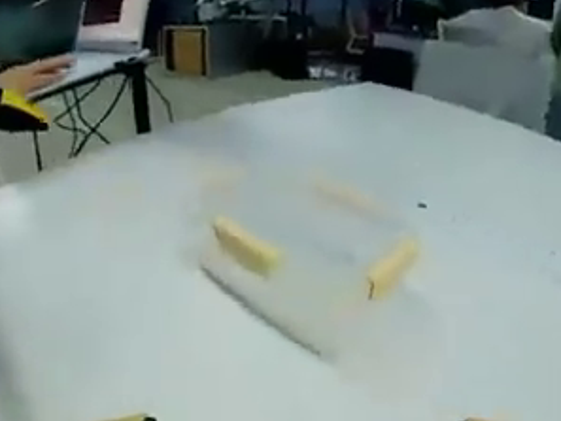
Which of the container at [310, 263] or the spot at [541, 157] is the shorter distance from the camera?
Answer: The container at [310, 263]
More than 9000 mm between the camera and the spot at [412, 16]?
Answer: No
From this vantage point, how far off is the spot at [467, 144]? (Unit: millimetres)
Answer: ~706 mm
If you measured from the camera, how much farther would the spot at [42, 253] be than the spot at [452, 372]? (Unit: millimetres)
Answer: ~131 mm
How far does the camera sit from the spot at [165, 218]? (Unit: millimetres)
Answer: ~450 mm
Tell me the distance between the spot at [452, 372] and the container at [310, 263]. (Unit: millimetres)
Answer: ~168 mm
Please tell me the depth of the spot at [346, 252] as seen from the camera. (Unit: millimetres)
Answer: ~393 mm
